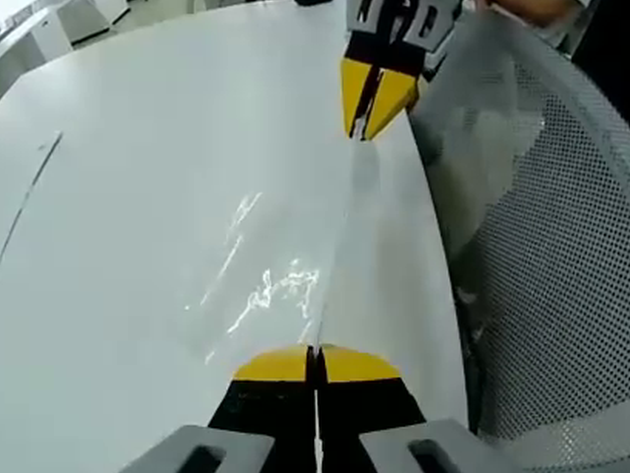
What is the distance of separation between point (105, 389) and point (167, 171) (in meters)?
0.258

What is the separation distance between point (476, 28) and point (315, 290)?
0.312 meters

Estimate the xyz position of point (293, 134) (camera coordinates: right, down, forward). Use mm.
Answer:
(-25, -120, 372)

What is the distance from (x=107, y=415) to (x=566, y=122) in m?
0.464

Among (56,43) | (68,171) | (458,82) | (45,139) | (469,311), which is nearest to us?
(469,311)

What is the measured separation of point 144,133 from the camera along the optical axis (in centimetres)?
40.5

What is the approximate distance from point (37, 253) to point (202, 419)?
1.015 feet

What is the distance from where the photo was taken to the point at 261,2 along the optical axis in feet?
2.098

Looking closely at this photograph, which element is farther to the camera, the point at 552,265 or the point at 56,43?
the point at 56,43

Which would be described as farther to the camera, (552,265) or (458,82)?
(458,82)

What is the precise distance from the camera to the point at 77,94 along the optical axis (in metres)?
0.513

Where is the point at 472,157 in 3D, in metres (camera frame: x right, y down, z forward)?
(0.157, -0.074, 0.290)

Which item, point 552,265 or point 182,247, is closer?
point 552,265

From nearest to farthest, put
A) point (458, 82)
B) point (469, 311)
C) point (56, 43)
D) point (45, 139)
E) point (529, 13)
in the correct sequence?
point (469, 311), point (458, 82), point (45, 139), point (529, 13), point (56, 43)

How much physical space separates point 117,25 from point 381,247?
14.414 ft

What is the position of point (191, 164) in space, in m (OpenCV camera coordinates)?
(-0.147, -0.084, 0.362)

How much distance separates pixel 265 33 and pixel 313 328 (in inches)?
21.46

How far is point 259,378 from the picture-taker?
0.090 meters

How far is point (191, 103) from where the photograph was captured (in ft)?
1.399

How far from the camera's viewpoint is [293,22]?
550 millimetres

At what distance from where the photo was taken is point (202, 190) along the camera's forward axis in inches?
13.40

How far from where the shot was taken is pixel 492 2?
67.7 cm

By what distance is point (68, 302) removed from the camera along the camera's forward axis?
277 mm
